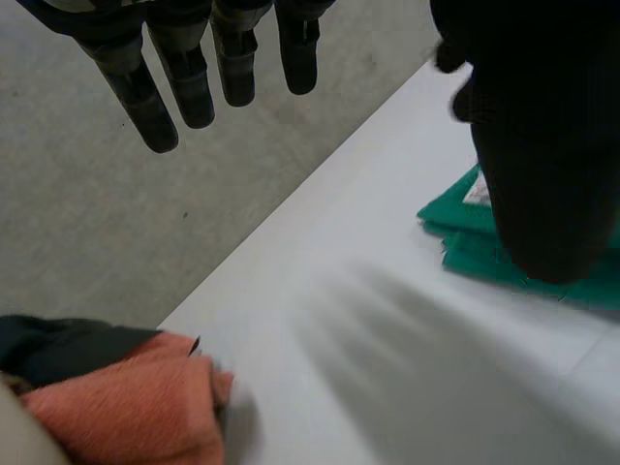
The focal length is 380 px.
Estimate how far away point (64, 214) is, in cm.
56.2
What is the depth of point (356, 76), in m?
0.67
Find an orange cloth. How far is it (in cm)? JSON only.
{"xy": [142, 409], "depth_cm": 21.2}
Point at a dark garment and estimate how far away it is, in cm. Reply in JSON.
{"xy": [46, 353], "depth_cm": 27.8}
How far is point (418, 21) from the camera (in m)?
0.69
